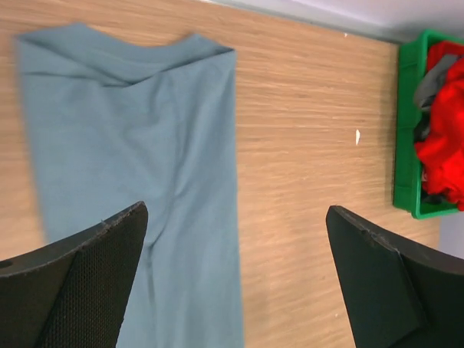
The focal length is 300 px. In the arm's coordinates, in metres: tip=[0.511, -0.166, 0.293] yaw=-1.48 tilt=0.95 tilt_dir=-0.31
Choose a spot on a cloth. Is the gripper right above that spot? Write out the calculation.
Cloth: pixel (130, 123)
Spot straight below the gripper: (139, 178)
Offset right in the image ≈ -0.011 m
Offset up in the image ≈ 0.071 m
Image right, in the arm's axes = (cos(yaw), sin(yaw)) = (cos(-1.48), sin(-1.48)) = (0.091, -0.996)
Image up, in the arm's axes = (-sin(yaw), cos(yaw)) = (0.996, 0.091)
Move = offset right × image right + offset up × image up = -0.011 × (0.091, -0.996) + 0.071 × (0.996, 0.091) = (0.070, 0.017) m
Goal = tip + move = (0.511, -0.166) + (0.070, 0.017) = (0.581, -0.149) m
Length of the move = √(0.070² + 0.017²) = 0.072 m
Lined up (within 0.02 m)? 0.072 ≥ 0.02, so no
